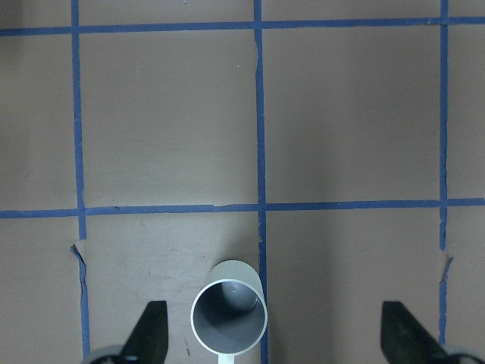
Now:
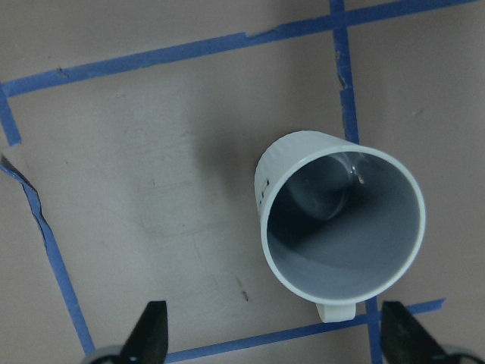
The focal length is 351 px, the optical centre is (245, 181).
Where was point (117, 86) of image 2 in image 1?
[143, 220]
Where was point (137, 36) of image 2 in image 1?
[159, 198]
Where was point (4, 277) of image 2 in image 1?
[52, 312]
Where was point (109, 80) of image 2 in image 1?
[140, 216]
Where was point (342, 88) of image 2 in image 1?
[260, 241]
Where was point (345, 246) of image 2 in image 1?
[243, 329]
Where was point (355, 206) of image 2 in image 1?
[256, 308]
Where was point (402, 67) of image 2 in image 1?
[293, 235]
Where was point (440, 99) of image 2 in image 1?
[313, 256]
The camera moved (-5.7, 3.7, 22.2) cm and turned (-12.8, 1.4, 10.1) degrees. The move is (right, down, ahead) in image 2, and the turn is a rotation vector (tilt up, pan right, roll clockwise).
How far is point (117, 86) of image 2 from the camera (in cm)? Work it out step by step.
Same point in image 1: (143, 220)
Lens distortion: small
With the camera's turn undone = (143, 220) rotated by (12.8, -1.4, -10.1) degrees = (136, 160)
Parallax in y = 160 - 86 = 74 px
Pixels from centre = 160 - 181 = -21 px
Depth = (focal length * move down - pixels from centre * move ahead) / parallax = (351 * 3.7 - (-21) * 22.2) / 74 = (1298.7 - (-466.2)) / 74 = 1764.9 / 74 = 23.9 cm
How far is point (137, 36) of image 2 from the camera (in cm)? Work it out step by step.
Same point in image 1: (159, 198)
Lens distortion: small
With the camera's turn undone = (159, 198) rotated by (12.8, -1.4, -10.1) degrees = (146, 135)
Parallax in y = 135 - 36 = 99 px
Pixels from centre = 135 - 181 = -46 px
Depth = (focal length * move down - pixels from centre * move ahead) / parallax = (351 * 3.7 - (-46) * 22.2) / 99 = (1298.7 - (-1021.2)) / 99 = 2319.9 / 99 = 23.4 cm
